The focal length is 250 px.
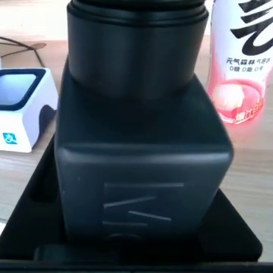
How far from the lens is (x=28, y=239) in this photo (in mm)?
64

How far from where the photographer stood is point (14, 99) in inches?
11.19

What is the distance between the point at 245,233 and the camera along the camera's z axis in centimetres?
7.6

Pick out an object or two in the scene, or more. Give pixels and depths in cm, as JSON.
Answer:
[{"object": "black pump bottle", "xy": [143, 152], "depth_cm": 5.2}, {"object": "white barcode scanner", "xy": [10, 110], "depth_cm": 26.8}, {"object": "pink drink bottle", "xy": [245, 60], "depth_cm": 20.5}]

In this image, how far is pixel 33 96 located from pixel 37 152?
70mm

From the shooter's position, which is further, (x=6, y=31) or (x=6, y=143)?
(x=6, y=31)

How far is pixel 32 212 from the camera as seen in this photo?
70 millimetres

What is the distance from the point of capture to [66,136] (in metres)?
0.05

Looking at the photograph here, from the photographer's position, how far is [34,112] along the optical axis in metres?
0.29

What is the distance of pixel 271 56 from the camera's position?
0.20m

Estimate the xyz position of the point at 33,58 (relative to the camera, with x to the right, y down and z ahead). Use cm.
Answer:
(-23.4, -17.7, 53.2)

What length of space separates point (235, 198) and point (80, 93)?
220mm

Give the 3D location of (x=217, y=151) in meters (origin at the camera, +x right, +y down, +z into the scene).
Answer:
(0.016, 0.003, 0.054)

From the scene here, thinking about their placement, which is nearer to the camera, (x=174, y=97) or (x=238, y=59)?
(x=174, y=97)

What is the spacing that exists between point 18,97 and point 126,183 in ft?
0.91

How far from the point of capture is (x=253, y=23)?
18.5 cm

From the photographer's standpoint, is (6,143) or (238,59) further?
(6,143)

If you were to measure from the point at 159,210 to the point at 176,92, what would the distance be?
0.03 meters
